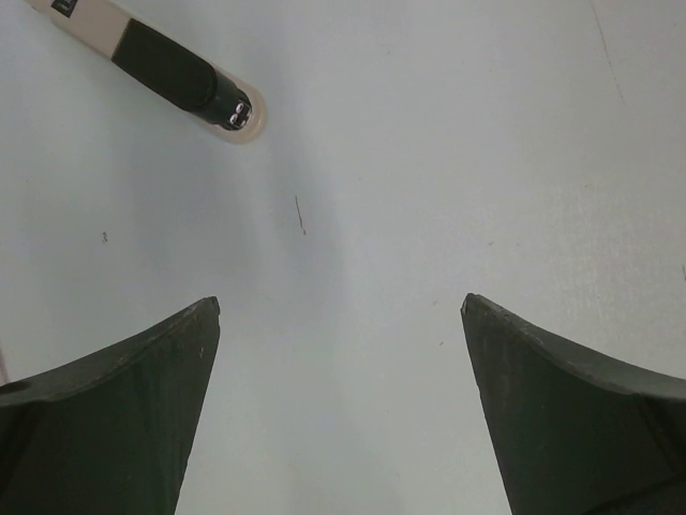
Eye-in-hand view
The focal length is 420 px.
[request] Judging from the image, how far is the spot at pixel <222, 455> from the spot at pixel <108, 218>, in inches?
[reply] 7.1 inches.
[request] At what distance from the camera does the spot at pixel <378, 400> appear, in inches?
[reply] 10.8 inches.
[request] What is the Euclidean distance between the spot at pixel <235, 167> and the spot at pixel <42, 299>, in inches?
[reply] 6.6 inches.
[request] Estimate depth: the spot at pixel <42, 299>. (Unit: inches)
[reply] 11.4 inches.
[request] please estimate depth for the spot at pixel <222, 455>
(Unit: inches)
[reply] 11.4 inches.
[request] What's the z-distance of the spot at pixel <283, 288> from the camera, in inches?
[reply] 10.7 inches.
